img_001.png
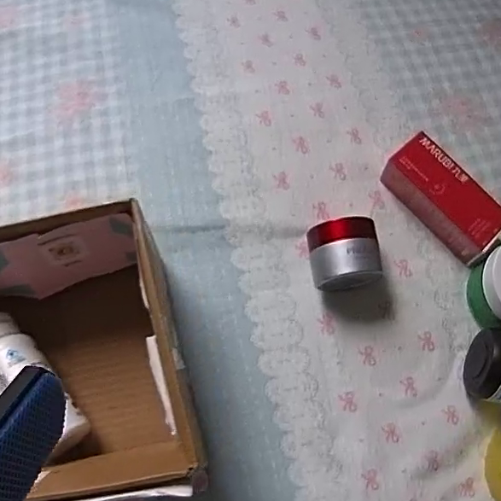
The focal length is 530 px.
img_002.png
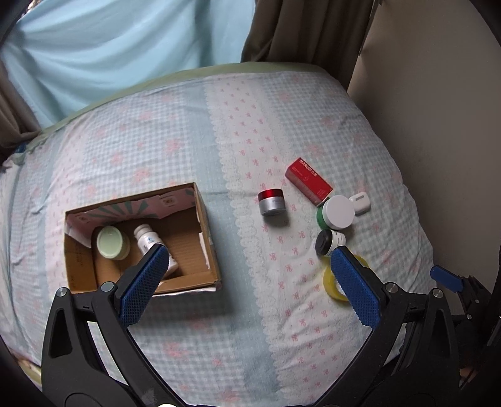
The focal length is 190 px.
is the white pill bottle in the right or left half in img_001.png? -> left
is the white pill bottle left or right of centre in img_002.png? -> left
